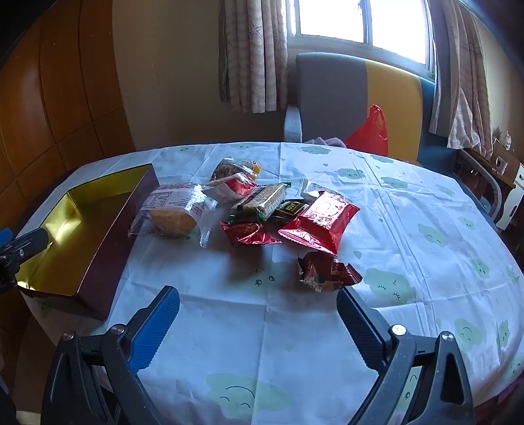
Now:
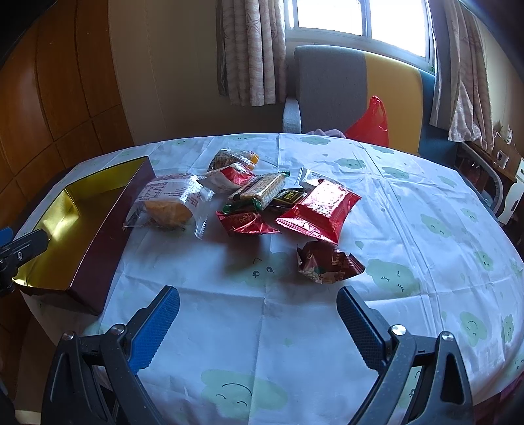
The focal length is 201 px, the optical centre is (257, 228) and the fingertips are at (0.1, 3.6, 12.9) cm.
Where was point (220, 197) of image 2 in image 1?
[223, 207]
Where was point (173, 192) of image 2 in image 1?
[178, 201]
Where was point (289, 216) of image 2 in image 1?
[291, 227]
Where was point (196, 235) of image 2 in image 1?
[200, 244]
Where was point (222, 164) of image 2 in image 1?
[225, 174]
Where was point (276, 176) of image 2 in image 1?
[278, 187]
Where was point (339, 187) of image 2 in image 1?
[339, 198]
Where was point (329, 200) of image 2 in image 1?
[329, 212]
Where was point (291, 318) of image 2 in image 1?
[292, 325]
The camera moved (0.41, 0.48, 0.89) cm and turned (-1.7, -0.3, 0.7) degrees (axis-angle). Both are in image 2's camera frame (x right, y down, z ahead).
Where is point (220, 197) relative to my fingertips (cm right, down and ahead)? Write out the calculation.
Same point in image 1: (223, 207)
Lens distortion: small
With the camera's turn undone = (223, 207) rotated by (1.7, 0.3, -0.7) degrees = (224, 201)
Parallax in x = 224 - 220 = 4 px, too small to triangulate
Estimated depth ≈ 29.6 cm
Right of the camera ≈ -5.6 cm
Down from the camera ≈ -4.6 cm
From the fingertips = (right, down, depth) - fingertips = (-5.6, -4.6, 29.6) - (0.1, 3.6, 12.9) = (-5.7, -8.2, 16.7) cm
Between the fingers? no
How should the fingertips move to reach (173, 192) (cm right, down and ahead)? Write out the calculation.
Same point in image 1: (178, 201)
Lens distortion: small
With the camera's turn undone = (178, 201) rotated by (1.7, 0.3, -0.7) degrees = (179, 196)
Parallax in x = 179 - 173 = 6 px, too small to triangulate
Estimated depth ≈ 22.3 cm
Right of the camera ≈ -10.0 cm
Down from the camera ≈ -4.3 cm
From the fingertips = (right, down, depth) - fingertips = (-10.0, -4.3, 22.3) - (0.1, 3.6, 12.9) = (-10.1, -7.9, 9.4) cm
Between the fingers? no
